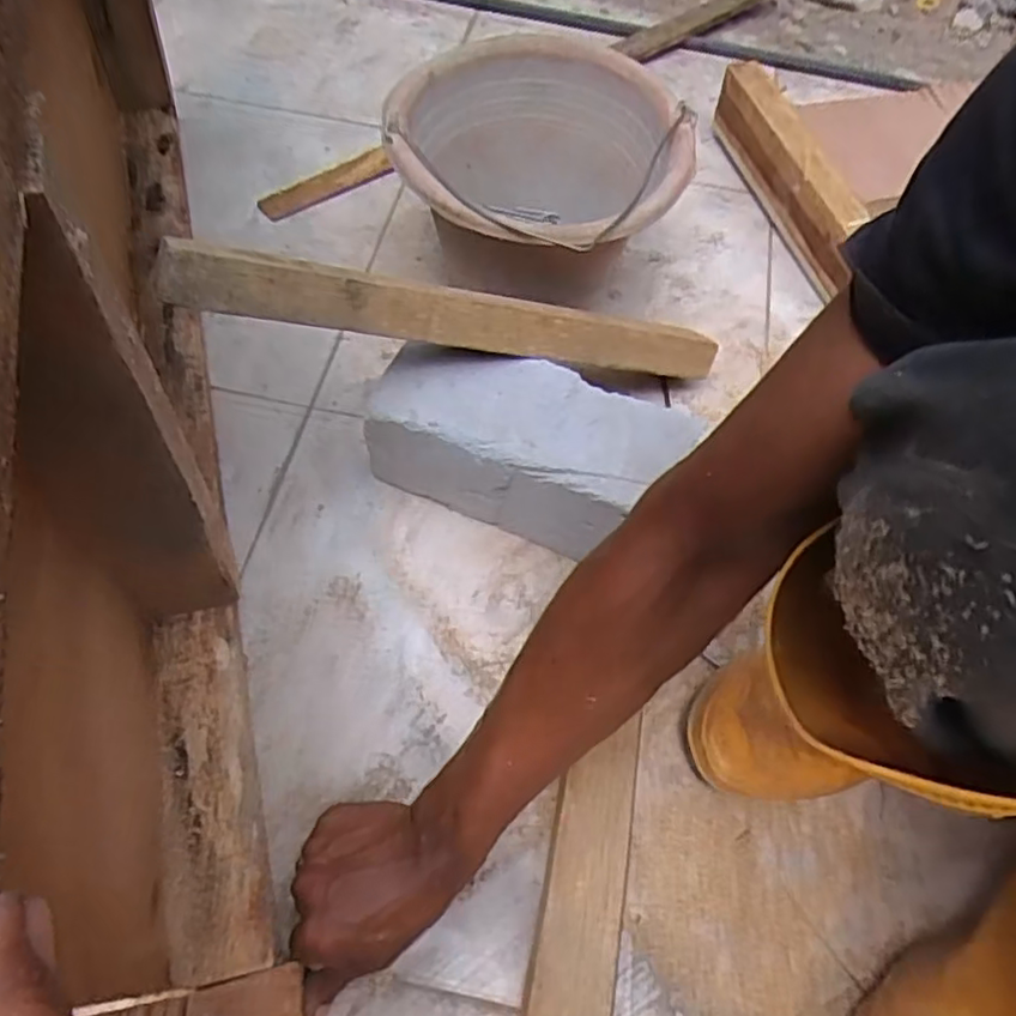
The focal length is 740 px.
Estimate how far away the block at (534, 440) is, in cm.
58.3
